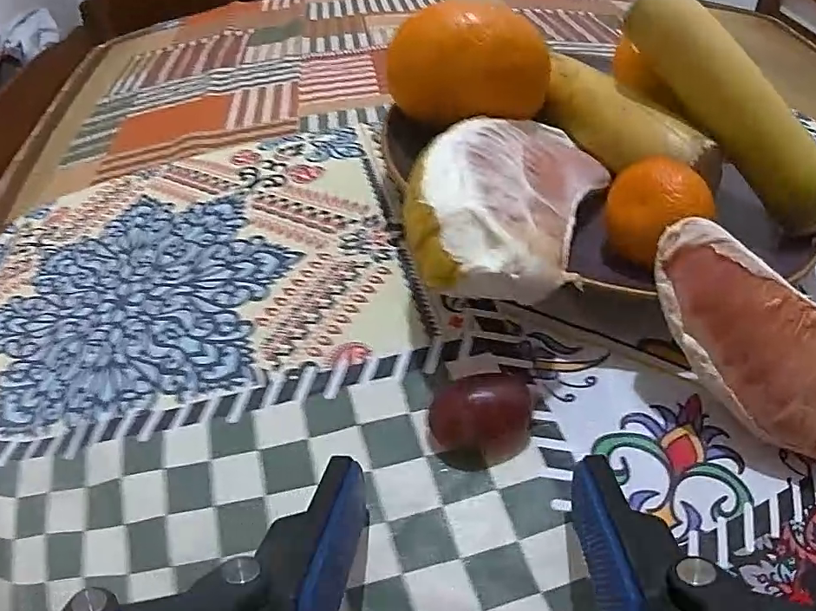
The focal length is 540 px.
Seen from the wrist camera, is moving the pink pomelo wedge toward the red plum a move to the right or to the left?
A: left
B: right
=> A
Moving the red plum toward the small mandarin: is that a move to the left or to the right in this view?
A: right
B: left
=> A
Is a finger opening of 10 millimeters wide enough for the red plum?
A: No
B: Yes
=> A
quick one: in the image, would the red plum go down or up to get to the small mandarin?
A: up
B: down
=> A
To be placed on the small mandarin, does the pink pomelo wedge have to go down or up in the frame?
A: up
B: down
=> A
